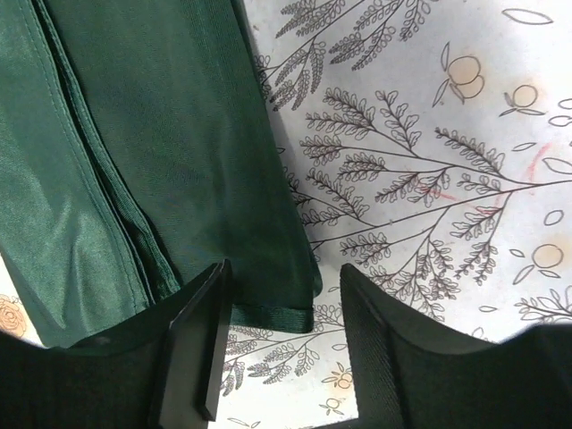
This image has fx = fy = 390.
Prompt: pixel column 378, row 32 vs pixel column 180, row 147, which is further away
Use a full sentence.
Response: Out of pixel column 378, row 32 and pixel column 180, row 147, the one further from the camera is pixel column 180, row 147.

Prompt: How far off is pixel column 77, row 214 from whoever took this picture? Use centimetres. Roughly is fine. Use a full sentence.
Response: The scene depth at pixel column 77, row 214 is 18 cm.

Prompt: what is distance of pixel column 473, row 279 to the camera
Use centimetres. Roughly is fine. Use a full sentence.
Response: Seen from the camera, pixel column 473, row 279 lies at a depth of 14 cm.

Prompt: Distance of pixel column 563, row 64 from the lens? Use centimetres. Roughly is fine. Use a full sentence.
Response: The distance from the camera to pixel column 563, row 64 comes out to 12 cm.

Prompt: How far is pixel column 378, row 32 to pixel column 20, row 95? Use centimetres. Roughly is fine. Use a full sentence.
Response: The distance separating pixel column 378, row 32 and pixel column 20, row 95 is roughly 16 cm.

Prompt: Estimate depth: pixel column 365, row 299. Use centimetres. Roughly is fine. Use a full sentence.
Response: In camera coordinates, pixel column 365, row 299 has a depth of 10 cm.

